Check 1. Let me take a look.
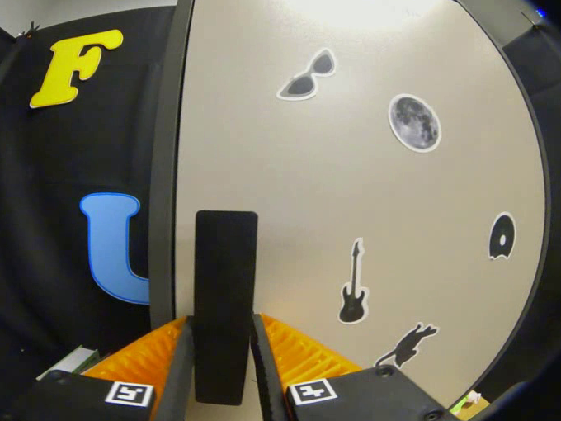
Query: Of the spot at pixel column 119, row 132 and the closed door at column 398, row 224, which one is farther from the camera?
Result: The spot at pixel column 119, row 132.
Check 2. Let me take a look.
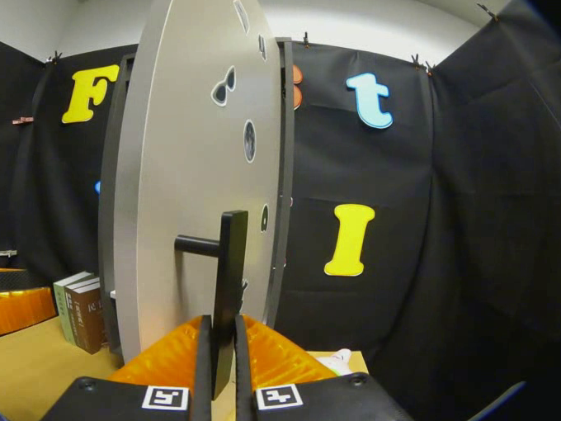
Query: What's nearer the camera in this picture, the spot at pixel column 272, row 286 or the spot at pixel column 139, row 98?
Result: The spot at pixel column 139, row 98.
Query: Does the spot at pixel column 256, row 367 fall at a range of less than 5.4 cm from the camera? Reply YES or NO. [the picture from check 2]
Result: NO.
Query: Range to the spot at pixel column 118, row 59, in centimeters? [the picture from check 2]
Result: 74.5 cm.
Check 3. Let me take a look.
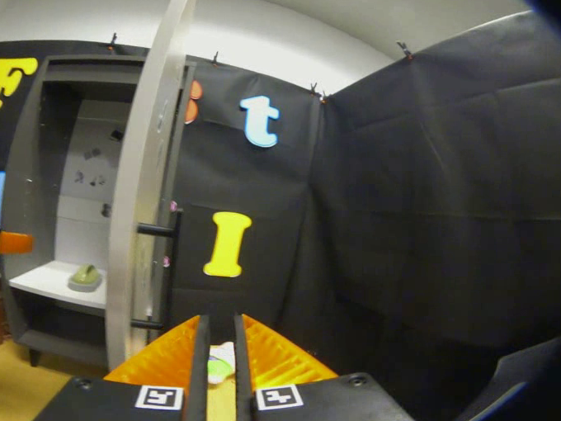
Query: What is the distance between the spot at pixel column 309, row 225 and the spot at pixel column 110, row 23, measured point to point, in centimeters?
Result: 167.3 cm.
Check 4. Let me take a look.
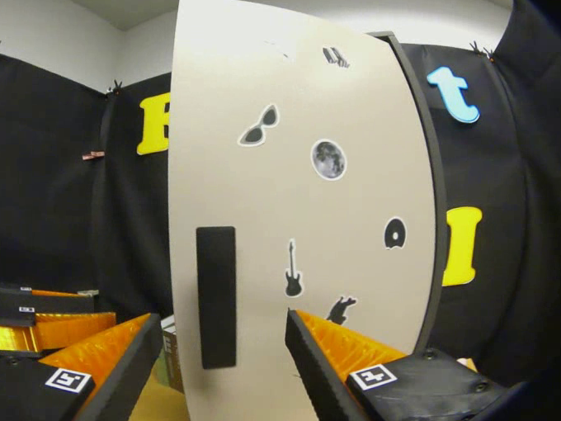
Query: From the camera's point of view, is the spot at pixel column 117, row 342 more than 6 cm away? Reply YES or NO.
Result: YES.
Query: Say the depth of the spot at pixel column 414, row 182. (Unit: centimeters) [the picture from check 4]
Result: 29.6 cm.
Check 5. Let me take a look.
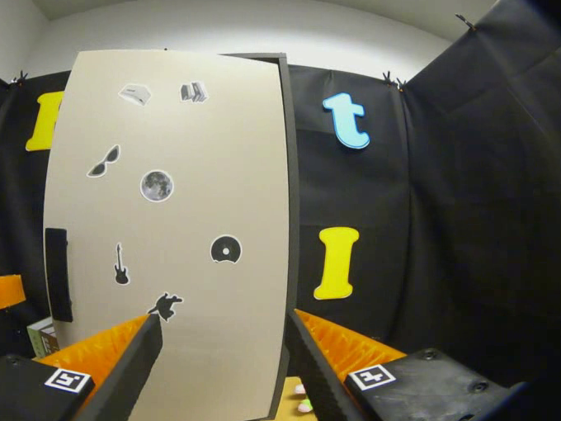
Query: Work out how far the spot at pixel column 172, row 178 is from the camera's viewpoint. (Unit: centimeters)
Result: 32.4 cm.
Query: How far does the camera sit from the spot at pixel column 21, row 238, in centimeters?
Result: 59.2 cm.
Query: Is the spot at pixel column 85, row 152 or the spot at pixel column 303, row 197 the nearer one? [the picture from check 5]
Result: The spot at pixel column 85, row 152.
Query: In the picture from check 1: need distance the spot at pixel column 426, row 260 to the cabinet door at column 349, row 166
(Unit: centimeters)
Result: 9.0 cm.
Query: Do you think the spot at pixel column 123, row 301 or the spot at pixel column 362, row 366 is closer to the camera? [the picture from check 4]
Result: The spot at pixel column 362, row 366.
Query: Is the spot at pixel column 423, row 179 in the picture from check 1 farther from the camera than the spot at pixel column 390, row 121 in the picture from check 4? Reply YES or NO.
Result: NO.
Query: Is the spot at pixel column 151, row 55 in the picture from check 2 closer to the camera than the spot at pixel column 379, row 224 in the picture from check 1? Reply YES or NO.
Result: YES.
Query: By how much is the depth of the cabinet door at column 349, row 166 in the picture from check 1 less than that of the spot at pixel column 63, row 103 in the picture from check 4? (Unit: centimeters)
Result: 59.7 cm.
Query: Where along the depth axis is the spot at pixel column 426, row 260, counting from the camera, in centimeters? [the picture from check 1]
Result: 15.9 cm.
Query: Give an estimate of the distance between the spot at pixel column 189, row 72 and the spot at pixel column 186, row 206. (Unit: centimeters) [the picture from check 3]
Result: 56.1 cm.
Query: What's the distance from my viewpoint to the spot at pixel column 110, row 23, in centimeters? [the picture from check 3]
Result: 93.1 cm.
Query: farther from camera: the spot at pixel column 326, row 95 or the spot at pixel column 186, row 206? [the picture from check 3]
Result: The spot at pixel column 326, row 95.
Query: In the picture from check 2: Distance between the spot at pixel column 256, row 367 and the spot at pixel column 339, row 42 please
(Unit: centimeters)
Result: 135.6 cm.
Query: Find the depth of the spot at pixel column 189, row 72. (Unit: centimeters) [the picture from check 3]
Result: 43.9 cm.
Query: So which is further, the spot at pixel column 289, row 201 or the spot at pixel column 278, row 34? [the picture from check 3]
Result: The spot at pixel column 278, row 34.
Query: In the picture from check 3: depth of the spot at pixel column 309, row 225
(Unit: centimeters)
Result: 107.2 cm.
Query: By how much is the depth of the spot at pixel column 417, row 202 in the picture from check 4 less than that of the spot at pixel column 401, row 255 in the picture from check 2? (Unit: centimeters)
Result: 60.2 cm.
